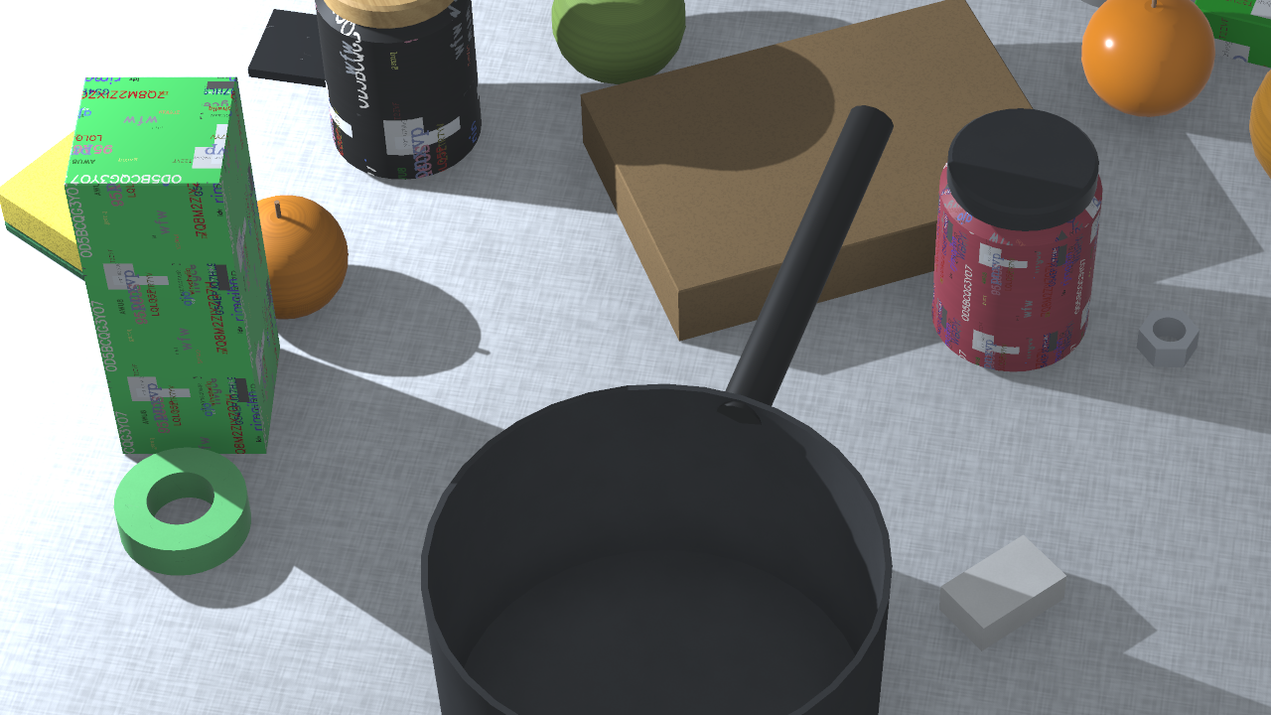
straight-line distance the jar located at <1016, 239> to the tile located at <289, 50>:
45 cm
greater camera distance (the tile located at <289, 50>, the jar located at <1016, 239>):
the tile
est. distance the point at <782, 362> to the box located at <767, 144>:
23 cm
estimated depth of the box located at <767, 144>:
166 cm
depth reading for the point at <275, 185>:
171 cm
